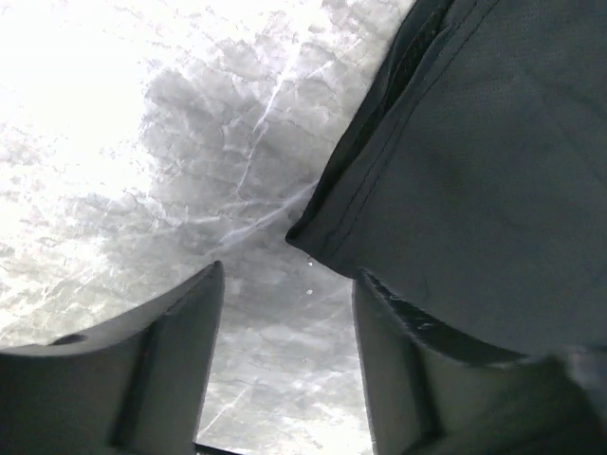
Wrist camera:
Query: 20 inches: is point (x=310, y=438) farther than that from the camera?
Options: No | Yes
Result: No
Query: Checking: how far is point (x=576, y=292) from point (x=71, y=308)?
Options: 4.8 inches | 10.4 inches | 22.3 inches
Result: 10.4 inches
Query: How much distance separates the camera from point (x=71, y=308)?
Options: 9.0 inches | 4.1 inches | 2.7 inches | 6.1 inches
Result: 6.1 inches
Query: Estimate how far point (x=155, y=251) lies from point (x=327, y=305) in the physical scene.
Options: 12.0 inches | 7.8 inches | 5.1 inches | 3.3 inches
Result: 3.3 inches
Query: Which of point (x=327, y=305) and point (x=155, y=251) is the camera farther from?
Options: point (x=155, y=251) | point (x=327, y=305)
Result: point (x=327, y=305)
